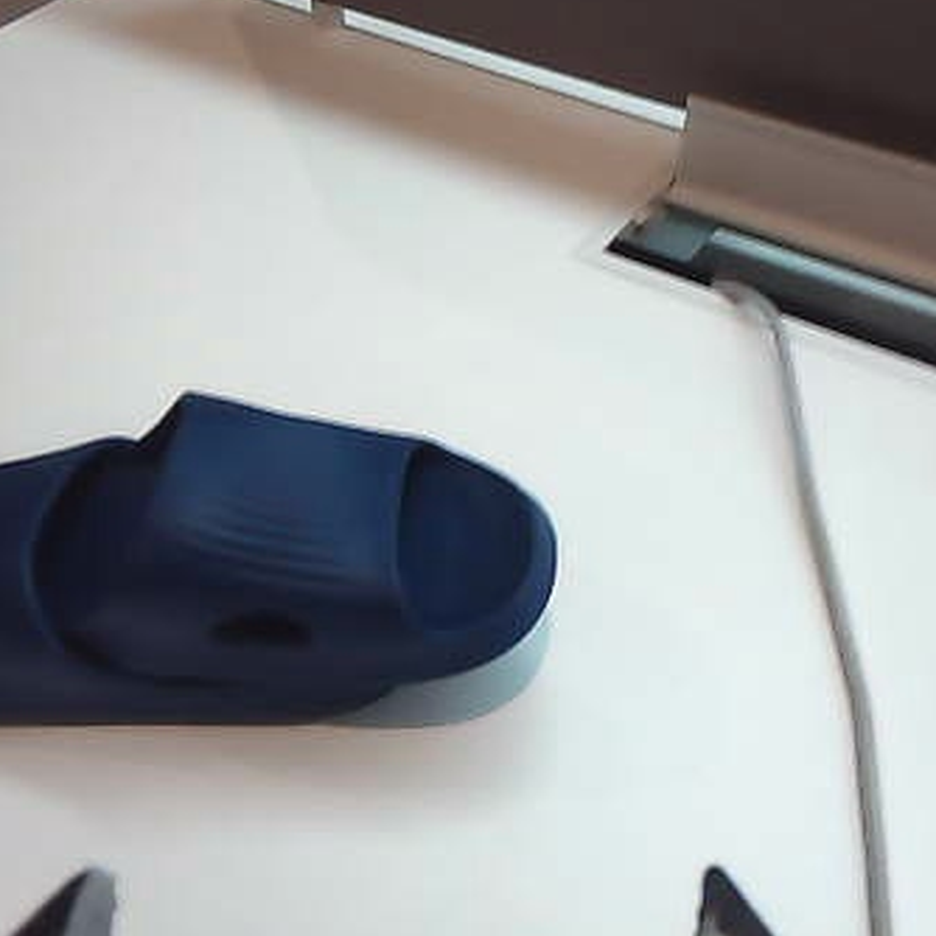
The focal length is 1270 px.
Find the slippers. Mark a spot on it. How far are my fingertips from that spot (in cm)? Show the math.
Where the fingertips would meet: pixel (409, 898), depth: about 9.6 cm
Slippers: pixel (147, 573), depth: about 44.7 cm
Forward = object depth - fingertip depth = 44.7 - 9.6 = 35.1 cm
Right of the fingertips: about -12.5 cm
Down from the fingertips: about 2.3 cm
Distance = sqrt(forward^2 + right^2 + down^2) = sqrt(35.1^2 + (-12.5)^2 + 2.3^2) = 37.3 cm
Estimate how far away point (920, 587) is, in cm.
55.6
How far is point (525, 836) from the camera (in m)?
0.473
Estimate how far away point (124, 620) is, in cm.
46.1
